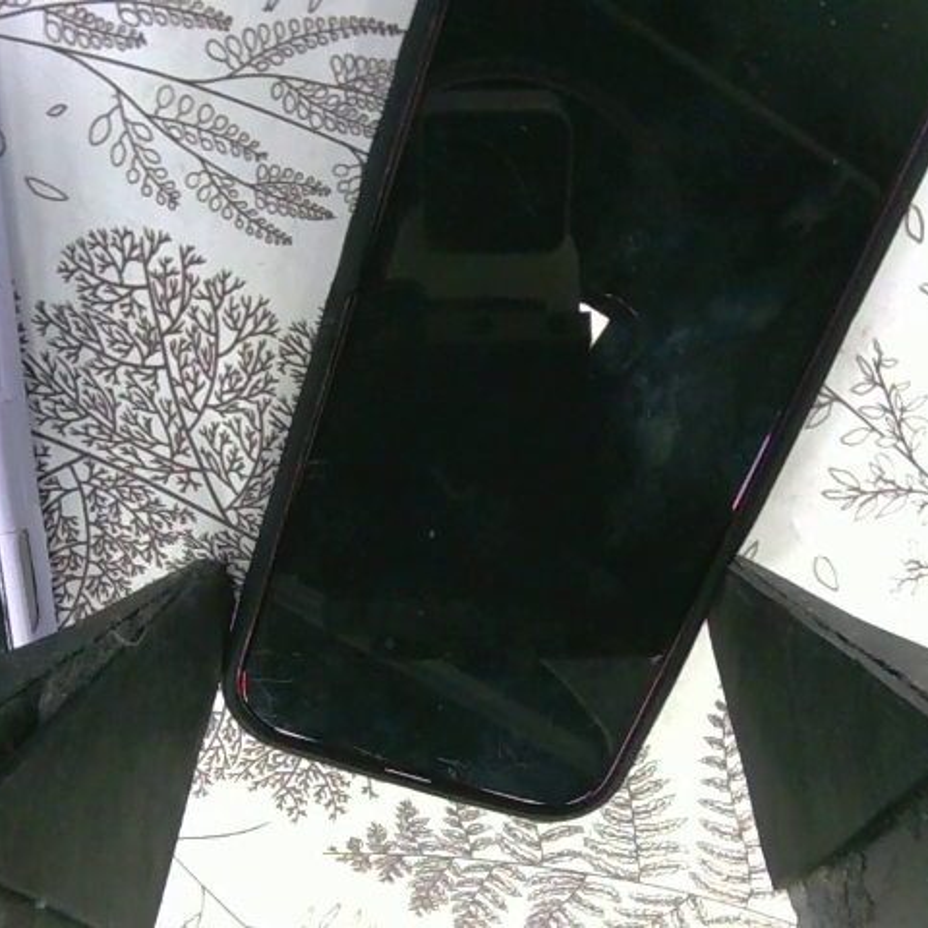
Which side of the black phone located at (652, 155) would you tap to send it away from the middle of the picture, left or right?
Left
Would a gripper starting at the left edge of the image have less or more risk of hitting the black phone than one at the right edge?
Less
